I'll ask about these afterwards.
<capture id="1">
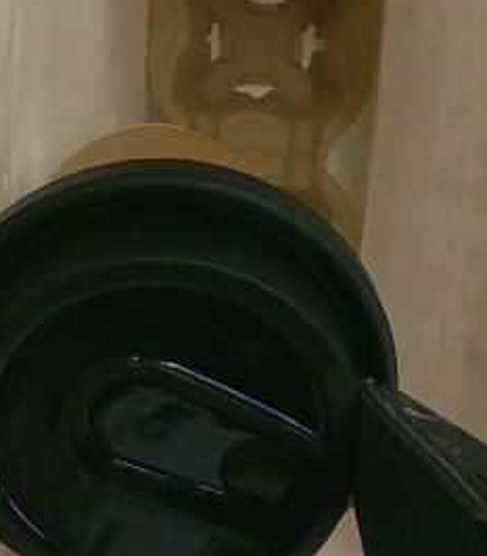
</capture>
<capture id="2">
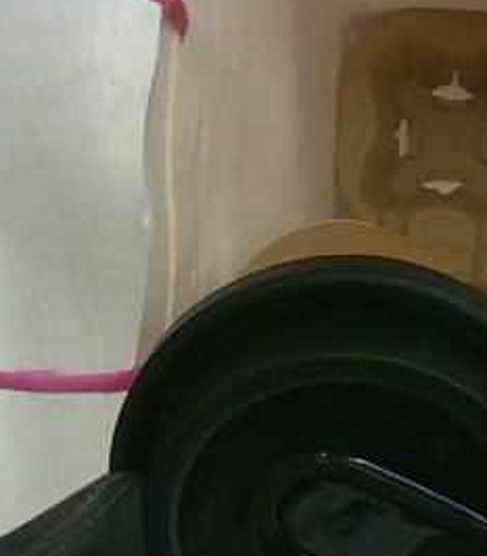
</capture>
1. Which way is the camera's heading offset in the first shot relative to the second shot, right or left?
right
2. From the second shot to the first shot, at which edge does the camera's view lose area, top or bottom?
top
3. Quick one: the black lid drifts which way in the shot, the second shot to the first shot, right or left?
left
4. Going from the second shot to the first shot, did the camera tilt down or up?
down
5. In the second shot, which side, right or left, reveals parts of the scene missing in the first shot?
left
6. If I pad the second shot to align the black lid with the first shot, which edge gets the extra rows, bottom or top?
bottom
